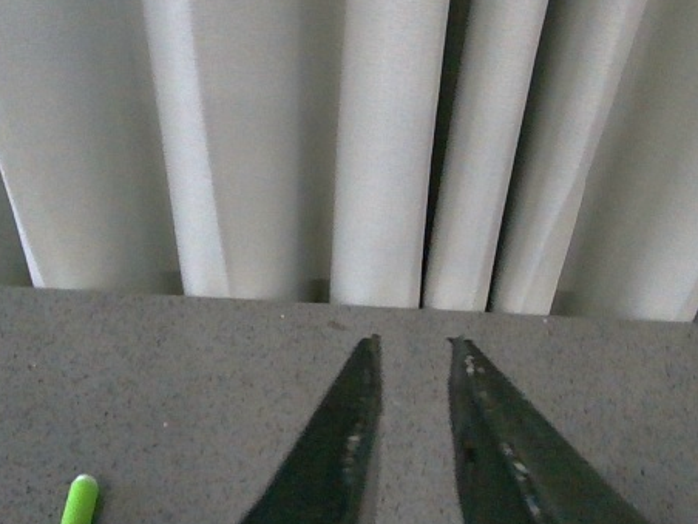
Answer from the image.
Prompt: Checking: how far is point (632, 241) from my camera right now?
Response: 20.2 inches

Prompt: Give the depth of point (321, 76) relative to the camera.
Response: 17.1 inches

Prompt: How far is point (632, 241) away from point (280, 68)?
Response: 12.7 inches

